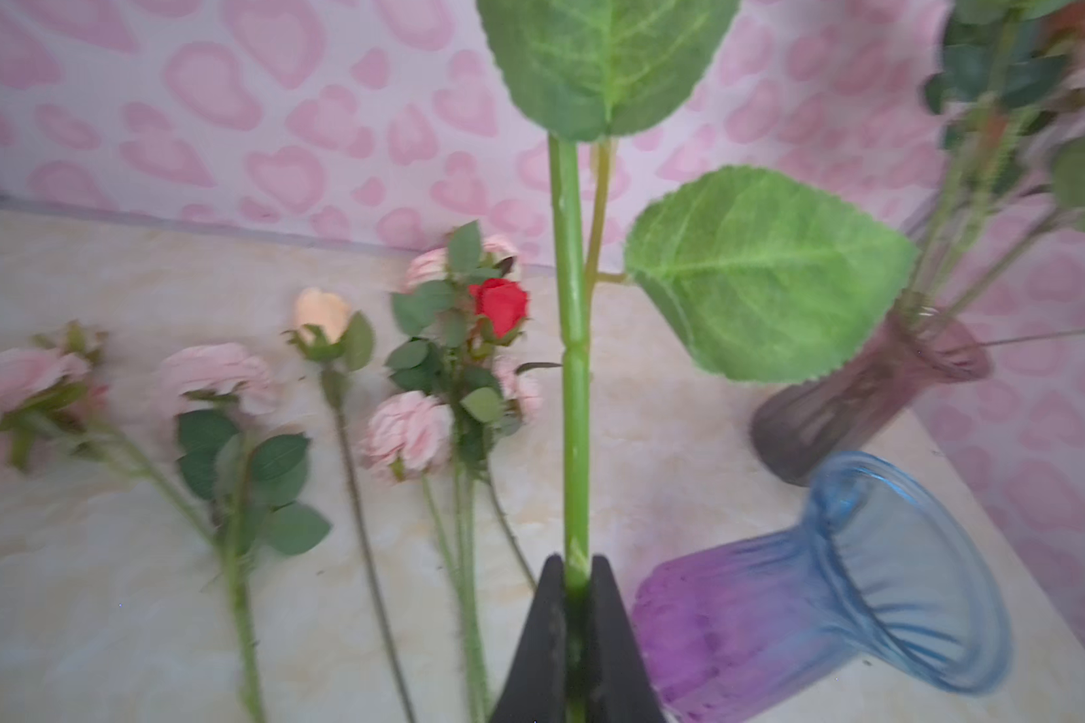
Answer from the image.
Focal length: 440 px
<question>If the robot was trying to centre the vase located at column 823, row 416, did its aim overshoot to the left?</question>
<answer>Yes</answer>
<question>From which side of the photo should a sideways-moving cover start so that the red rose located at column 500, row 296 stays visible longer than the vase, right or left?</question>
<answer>Right</answer>
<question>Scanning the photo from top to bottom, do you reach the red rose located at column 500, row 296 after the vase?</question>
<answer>No</answer>
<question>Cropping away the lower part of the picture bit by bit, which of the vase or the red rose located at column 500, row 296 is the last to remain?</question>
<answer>The red rose</answer>
